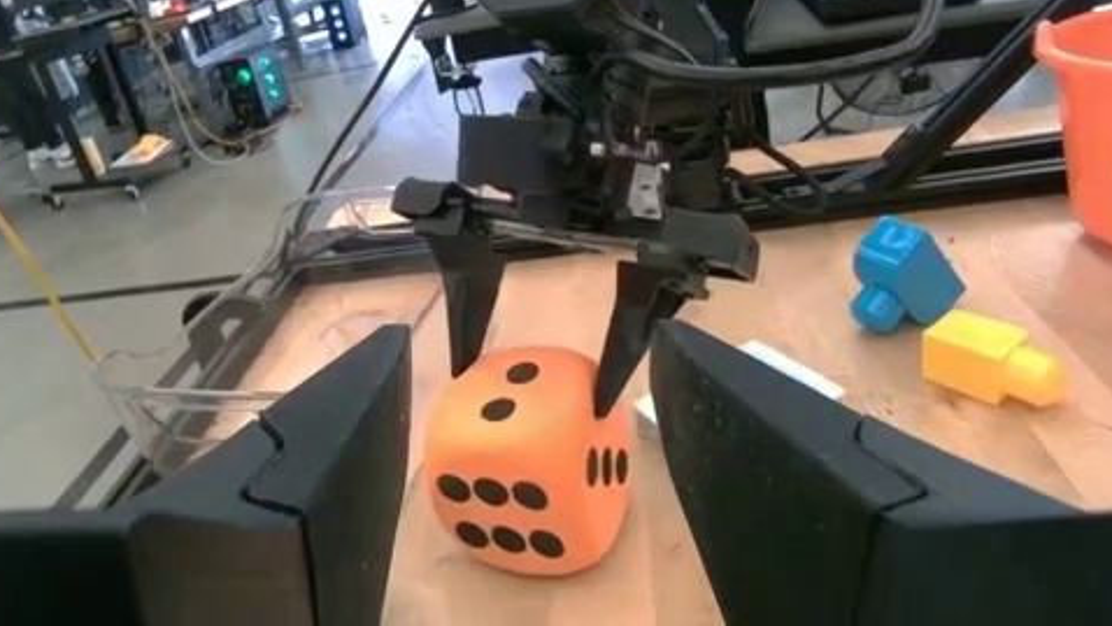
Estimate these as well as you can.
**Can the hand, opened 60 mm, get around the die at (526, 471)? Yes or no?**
no

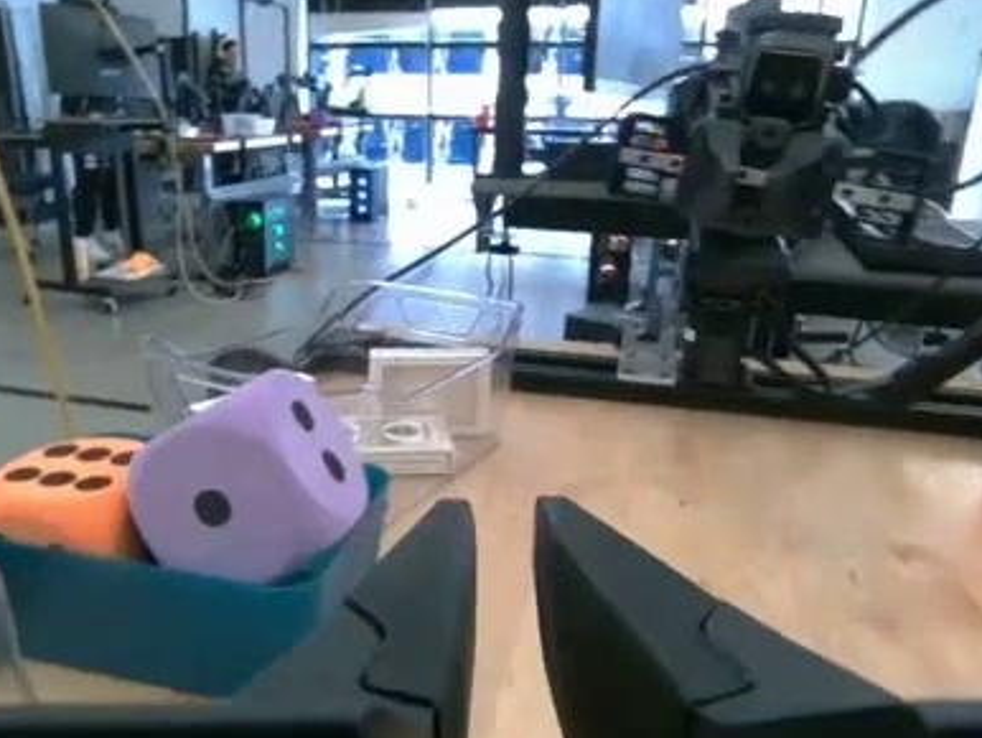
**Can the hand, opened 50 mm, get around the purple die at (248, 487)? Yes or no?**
no

